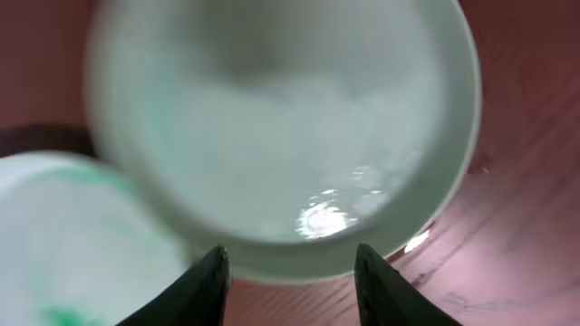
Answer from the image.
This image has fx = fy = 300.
Is the smeared plate at (54,244) sitting left or right of the fingertips? Use a full sentence.
Answer:
Aligning the TCP with the smeared plate at (54,244) requires a shift to the left.
how much further forward from the gripper tips to the smeared plate at (54,244)
Use a full sentence.
Answer:
The forward offset of the smeared plate at (54,244) from the gripper's fingertips along the gripper's axis is 9.0 cm.
In your own frame, how far and which ways do you need to move to touch the pale mint plate at (290,118)? Use a full sentence.
Answer:
The arm brings its fingertips to the pale mint plate at (290,118) by translating the gripper 0.1 cm to the right, 2.5 cm up and 8.7 cm forward.
